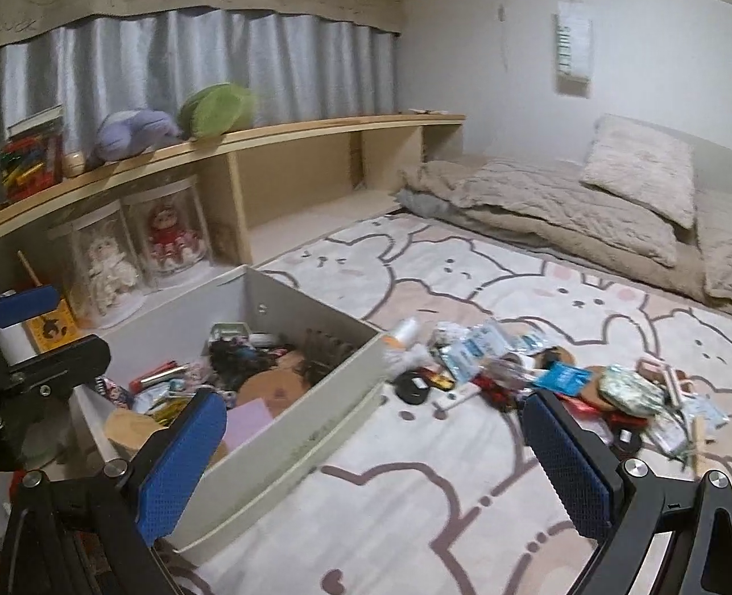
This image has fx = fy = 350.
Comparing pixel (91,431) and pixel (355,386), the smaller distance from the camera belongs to pixel (91,431).
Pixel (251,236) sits 91 centimetres from the camera.
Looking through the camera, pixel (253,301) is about 54 centimetres away.
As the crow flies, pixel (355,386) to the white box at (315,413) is 6 centimetres.
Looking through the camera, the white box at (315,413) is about 32 centimetres away.
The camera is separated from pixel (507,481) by 33 centimetres.
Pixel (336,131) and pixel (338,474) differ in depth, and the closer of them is pixel (338,474).
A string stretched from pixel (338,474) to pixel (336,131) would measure 75 centimetres.
